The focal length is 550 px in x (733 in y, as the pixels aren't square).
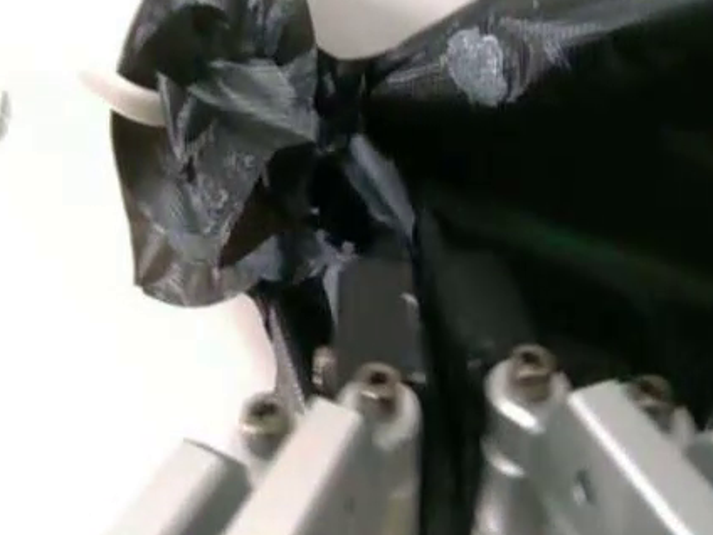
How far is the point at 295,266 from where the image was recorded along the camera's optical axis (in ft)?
0.47

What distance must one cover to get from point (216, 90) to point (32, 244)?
0.391ft

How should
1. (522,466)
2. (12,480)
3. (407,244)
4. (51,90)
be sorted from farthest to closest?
(12,480), (51,90), (407,244), (522,466)

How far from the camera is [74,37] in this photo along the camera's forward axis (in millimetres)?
173

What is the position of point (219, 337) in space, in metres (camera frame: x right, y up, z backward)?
(-0.049, -0.019, -0.197)

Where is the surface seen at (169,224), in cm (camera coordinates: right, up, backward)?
(-4.8, 0.8, -14.0)

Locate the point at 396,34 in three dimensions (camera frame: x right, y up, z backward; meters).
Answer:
(0.011, 0.049, -0.150)

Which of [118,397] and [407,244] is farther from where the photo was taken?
[118,397]

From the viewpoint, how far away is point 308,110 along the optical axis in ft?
0.42

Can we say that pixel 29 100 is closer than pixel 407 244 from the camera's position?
No

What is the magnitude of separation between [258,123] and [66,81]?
9.3 cm

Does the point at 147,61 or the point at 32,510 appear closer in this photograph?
the point at 147,61

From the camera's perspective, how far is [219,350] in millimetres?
199

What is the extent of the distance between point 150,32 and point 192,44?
1.2 centimetres

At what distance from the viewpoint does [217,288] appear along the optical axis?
0.14 m

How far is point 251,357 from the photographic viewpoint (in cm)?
19.6

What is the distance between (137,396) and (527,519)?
0.553 feet

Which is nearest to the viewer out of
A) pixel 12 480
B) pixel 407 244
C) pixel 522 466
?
pixel 522 466

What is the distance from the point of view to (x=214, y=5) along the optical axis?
5.04 inches

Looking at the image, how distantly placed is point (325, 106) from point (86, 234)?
113mm

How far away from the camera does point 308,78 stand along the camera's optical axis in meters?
0.13

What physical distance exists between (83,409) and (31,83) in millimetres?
100

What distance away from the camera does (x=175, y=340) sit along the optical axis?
0.662 ft
